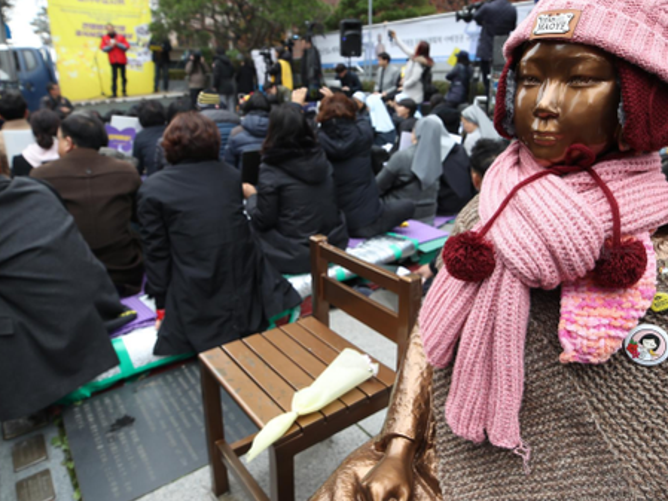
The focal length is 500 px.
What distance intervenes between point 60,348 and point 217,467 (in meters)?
0.99

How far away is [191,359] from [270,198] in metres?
1.22

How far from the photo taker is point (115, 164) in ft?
11.3

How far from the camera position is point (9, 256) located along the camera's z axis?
2326 mm

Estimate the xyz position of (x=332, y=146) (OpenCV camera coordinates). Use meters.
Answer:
(-0.01, -0.83, 3.89)

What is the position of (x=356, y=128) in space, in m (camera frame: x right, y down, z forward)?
(0.18, -0.99, 3.96)

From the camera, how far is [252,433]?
268 centimetres

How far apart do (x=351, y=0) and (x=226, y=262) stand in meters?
15.5

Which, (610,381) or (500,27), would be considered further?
(500,27)

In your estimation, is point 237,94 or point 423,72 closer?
point 423,72

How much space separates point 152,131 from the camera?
534 cm

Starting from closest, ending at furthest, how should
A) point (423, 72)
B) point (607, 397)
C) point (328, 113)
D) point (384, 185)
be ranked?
point (607, 397) → point (328, 113) → point (384, 185) → point (423, 72)

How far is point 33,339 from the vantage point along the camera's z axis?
2.46 metres

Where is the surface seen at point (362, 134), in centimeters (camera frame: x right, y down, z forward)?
(23, -94, 397)

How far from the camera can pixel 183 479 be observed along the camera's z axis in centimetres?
239

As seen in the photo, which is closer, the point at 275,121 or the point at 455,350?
the point at 455,350

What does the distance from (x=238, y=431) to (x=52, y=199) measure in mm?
1521

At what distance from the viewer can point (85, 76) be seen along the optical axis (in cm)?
1401

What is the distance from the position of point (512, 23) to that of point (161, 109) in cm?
521

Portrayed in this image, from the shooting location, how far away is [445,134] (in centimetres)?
459

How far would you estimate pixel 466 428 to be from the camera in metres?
1.06

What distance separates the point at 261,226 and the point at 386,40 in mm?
9824

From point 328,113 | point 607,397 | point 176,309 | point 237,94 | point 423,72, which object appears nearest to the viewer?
point 607,397
